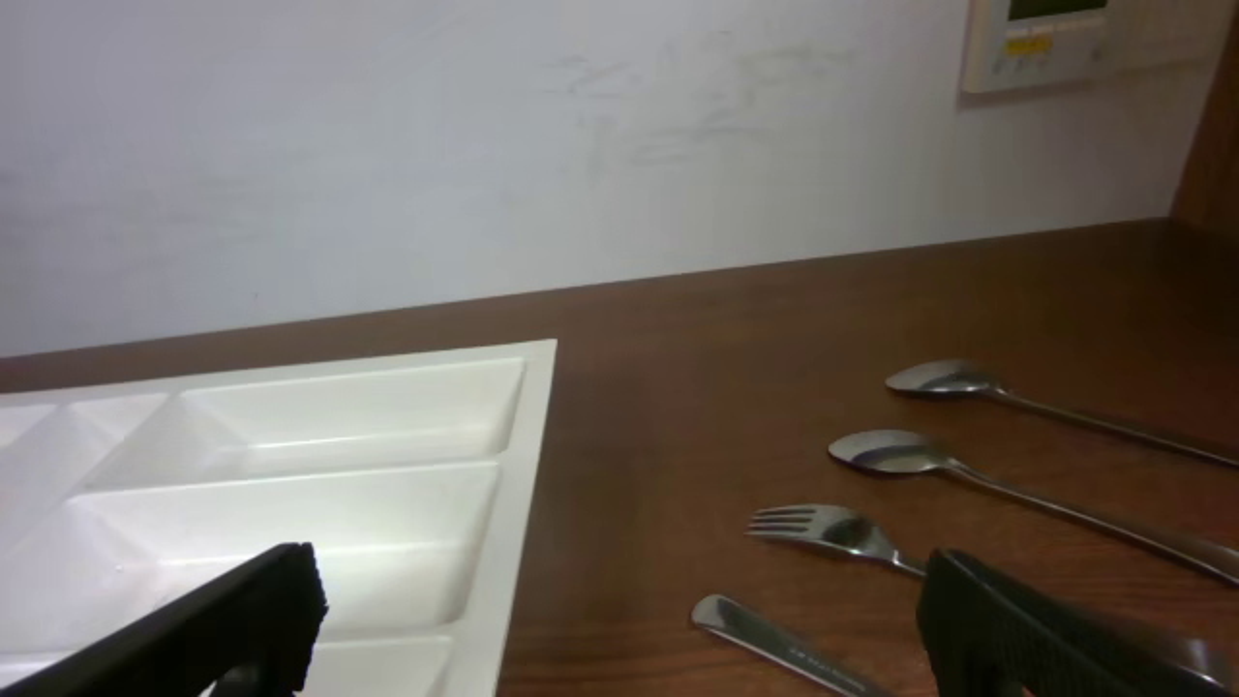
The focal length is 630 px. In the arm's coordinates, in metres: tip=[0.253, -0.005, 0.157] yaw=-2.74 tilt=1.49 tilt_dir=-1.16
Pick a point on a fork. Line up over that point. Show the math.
Fork: pixel (833, 527)
Going straight down, the gripper lands: below the picture
Error right in the picture ≈ 0.091 m
Error up in the picture ≈ 0.167 m
Picture right, in the arm's axes = (cos(yaw), sin(yaw)) = (cos(-2.74), sin(-2.74)) = (-0.920, -0.391)
Picture up, in the arm's axes = (-sin(yaw), cos(yaw)) = (0.391, -0.920)
Move = error right × picture right + error up × picture up = 0.091 × (-0.920, -0.391) + 0.167 × (0.391, -0.920) = (-0.018, -0.189) m
Target = tip + move = (0.253, -0.005) + (-0.018, -0.189) = (0.235, -0.194) m
Length of the move = √((-0.018)² + (-0.189)²) = 0.190 m
Lined up before the move (within 0.02 m)? 0.190 ≥ 0.02, so no
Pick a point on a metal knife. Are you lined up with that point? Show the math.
Metal knife: pixel (777, 639)
Going straight down, the gripper lands: below the picture
Error right in the picture ≈ 0.051 m
Error up in the picture ≈ 0.107 m
Picture right, in the arm's axes = (cos(yaw), sin(yaw)) = (cos(-2.74), sin(-2.74)) = (-0.920, -0.391)
Picture up, in the arm's axes = (-sin(yaw), cos(yaw)) = (0.391, -0.920)
Move = error right × picture right + error up × picture up = 0.051 × (-0.920, -0.391) + 0.107 × (0.391, -0.920) = (-0.005, -0.118) m
Target = tip + move = (0.253, -0.005) + (-0.005, -0.118) = (0.248, -0.123) m
Length of the move = √((-0.005)² + (-0.118)²) = 0.118 m
Lined up (within 0.02 m)? 0.118 ≥ 0.02, so no
